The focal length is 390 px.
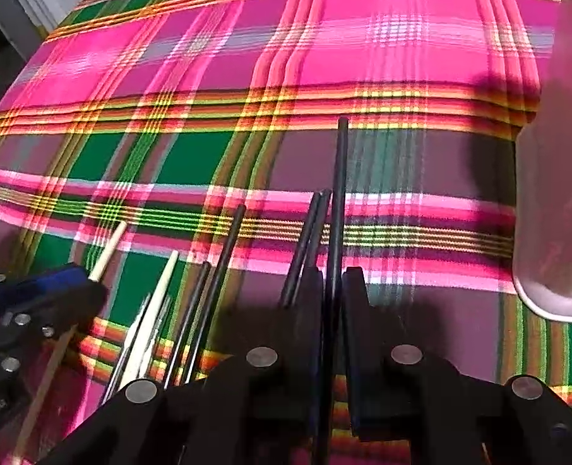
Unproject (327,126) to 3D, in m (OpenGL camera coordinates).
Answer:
(0.021, 0.053, -0.190)

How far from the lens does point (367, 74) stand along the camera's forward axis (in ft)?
0.65

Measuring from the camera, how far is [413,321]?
138mm

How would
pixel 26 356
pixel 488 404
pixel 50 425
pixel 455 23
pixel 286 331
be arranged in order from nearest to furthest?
1. pixel 488 404
2. pixel 286 331
3. pixel 26 356
4. pixel 50 425
5. pixel 455 23

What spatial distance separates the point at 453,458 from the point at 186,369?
0.12 metres

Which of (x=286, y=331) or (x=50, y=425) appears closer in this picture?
(x=286, y=331)

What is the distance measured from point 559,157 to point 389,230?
74 millimetres

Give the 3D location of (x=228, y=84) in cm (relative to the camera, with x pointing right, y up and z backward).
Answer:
(-3.6, 8.9, -22.3)

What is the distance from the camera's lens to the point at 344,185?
0.16 meters

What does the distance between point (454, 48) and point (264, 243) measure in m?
0.15

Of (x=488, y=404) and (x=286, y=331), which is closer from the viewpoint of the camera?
(x=488, y=404)

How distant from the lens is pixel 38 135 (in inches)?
10.45

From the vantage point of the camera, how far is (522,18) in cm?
19.0

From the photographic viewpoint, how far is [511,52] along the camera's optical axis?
180 mm

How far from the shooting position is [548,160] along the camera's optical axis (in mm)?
119

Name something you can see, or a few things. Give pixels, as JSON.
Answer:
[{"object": "black chopstick", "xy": [341, 175]}]

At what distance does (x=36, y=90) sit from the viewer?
30.4 cm

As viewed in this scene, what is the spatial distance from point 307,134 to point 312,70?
0.153 feet
